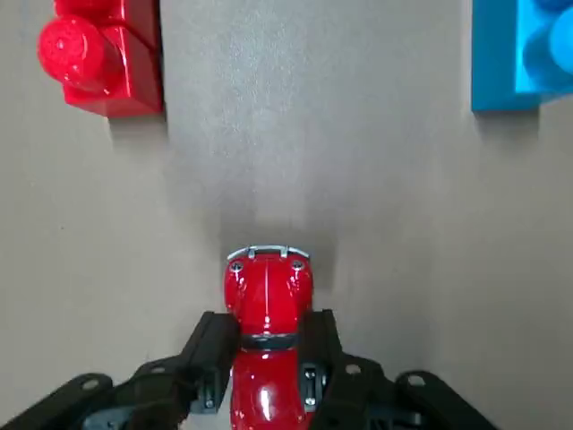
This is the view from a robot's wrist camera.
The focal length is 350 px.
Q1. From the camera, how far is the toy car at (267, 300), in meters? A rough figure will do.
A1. Maybe 0.14 meters.

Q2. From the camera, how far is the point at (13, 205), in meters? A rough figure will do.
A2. Maybe 0.19 meters.

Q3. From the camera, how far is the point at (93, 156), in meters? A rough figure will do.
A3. Maybe 0.19 meters.

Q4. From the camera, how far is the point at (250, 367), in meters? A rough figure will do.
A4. Maybe 0.14 meters.

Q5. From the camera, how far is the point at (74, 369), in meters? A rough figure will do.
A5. Maybe 0.20 meters.

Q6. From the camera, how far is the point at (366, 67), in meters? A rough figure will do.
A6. Maybe 0.19 meters.

